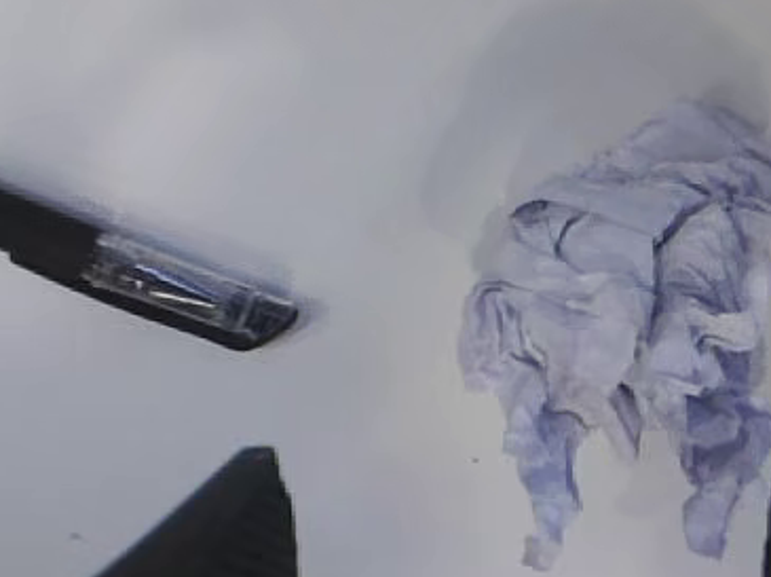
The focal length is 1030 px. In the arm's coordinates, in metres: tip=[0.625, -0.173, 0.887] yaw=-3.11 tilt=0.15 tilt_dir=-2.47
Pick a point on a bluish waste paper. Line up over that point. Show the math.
Bluish waste paper: at (613, 318)
Going straight down, the gripper lands at: (460, 233)
Gap right in the image ≈ 0.022 m
Gap up in the image ≈ -0.003 m
Image right, in the arm's axes = (cos(yaw), sin(yaw)) = (cos(-3.11), sin(-3.11)) = (-1.000, -0.032)
Image up, in the arm's axes = (-sin(yaw), cos(yaw)) = (0.032, -1.000)
Move = gap right × image right + gap up × image up = 0.022 × (-1.000, -0.032) + (-0.003) × (0.032, -1.000) = (-0.022, 0.002) m
New position = tip + move = (0.625, -0.173) + (-0.022, 0.002) = (0.603, -0.171) m
Length of the move = √((-0.022)² + 0.002²) = 0.022 m
Already lined up (within 0.02 m)? 0.022 ≥ 0.02, so no
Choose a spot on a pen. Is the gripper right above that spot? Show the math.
Pen: at (102, 263)
Going straight down, the gripper lands at: (460, 233)
Gap right in the image ≈ -0.067 m
Gap up in the image ≈ -0.001 m
Image right, in the arm's axes = (cos(yaw), sin(yaw)) = (cos(-3.11), sin(-3.11)) = (-1.000, -0.032)
Image up, in the arm's axes = (-sin(yaw), cos(yaw)) = (0.032, -1.000)
Move = gap right × image right + gap up × image up = -0.067 × (-1.000, -0.032) + (-0.001) × (0.032, -1.000) = (0.067, 0.003) m
New position = tip + move = (0.625, -0.173) + (0.067, 0.003) = (0.692, -0.170) m
Length of the move = √(0.067² + 0.003²) = 0.067 m
Lined up (within 0.02 m)? 0.067 ≥ 0.02, so no
